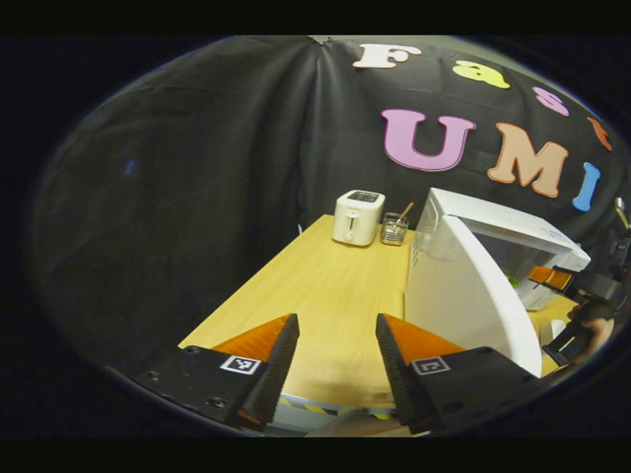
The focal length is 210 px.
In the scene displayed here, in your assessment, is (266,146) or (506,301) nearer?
(506,301)

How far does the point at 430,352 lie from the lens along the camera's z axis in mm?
77

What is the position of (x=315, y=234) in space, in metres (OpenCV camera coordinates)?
(0.001, -0.008, 0.661)

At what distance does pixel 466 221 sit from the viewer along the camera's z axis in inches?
11.14

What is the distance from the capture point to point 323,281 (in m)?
0.457

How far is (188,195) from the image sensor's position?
0.428m

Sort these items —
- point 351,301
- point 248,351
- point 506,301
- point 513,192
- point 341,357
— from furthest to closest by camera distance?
point 513,192
point 351,301
point 341,357
point 506,301
point 248,351

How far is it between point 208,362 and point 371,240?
1.910 feet

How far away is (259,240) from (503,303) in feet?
2.249

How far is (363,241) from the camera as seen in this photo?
0.588 meters

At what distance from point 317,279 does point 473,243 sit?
332 mm

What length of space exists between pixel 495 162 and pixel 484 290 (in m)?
0.655

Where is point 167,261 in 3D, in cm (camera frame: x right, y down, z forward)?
(-36.3, 6.4, 41.5)

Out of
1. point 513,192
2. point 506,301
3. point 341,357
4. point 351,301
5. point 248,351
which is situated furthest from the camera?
point 513,192

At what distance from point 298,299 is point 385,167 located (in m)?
0.571

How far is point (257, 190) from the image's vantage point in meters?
0.625

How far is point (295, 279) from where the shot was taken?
45.7cm

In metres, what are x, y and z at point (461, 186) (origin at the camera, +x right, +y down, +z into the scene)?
(0.494, -0.199, 0.573)

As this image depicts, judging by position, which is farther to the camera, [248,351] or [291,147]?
[291,147]

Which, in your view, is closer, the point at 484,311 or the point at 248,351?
the point at 248,351

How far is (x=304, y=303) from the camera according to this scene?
391 mm

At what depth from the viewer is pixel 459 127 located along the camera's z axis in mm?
483

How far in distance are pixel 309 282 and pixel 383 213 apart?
44.8 centimetres
